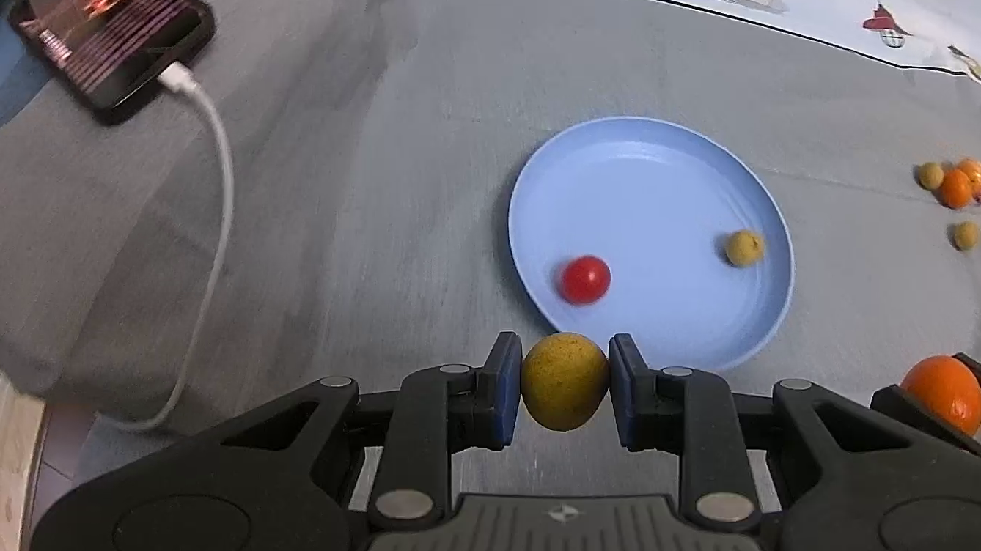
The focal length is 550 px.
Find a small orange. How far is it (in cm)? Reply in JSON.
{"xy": [943, 384], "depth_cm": 15.0}
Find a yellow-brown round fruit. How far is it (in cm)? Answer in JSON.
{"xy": [565, 367], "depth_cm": 12.5}
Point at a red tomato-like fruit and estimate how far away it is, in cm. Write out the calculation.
Pixel: (585, 278)
Endpoints: (560, 283), (610, 277)
Size in pixels = sqrt((610 - 560)^2 + (283 - 277)^2) = 50 px
Physical size: about 3.0 cm
Depth = focal length * physical size / size in pixels = 550 * 3.0 / 50 = 33.0 cm
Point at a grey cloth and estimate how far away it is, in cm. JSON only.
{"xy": [386, 83], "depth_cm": 39.6}
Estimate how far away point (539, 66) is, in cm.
44.5
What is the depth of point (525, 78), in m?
0.434
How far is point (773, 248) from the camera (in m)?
0.363
